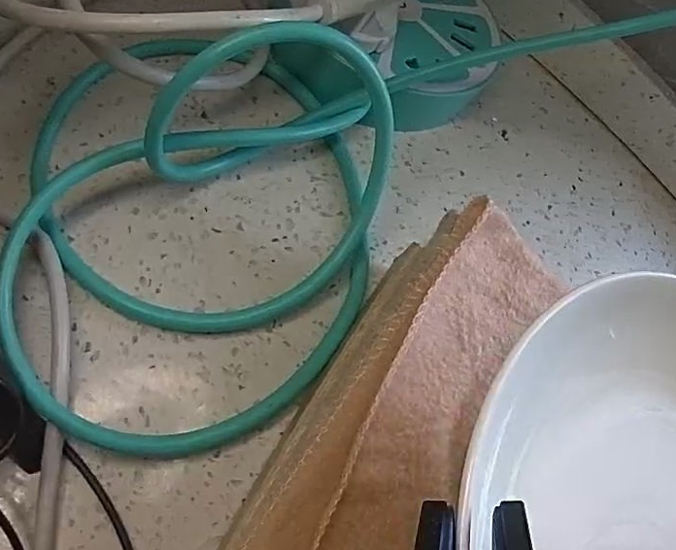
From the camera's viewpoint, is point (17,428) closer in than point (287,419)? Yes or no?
Yes.
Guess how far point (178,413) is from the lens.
I'd say 19.3 cm.
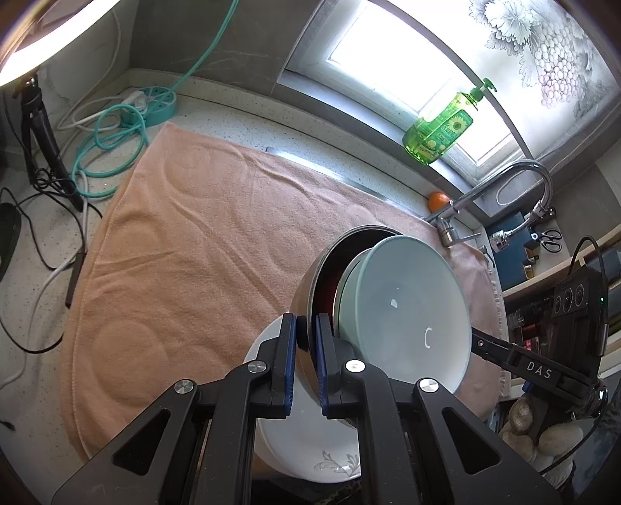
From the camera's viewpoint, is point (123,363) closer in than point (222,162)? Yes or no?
Yes.
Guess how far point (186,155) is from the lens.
I'd say 28.4 cm.
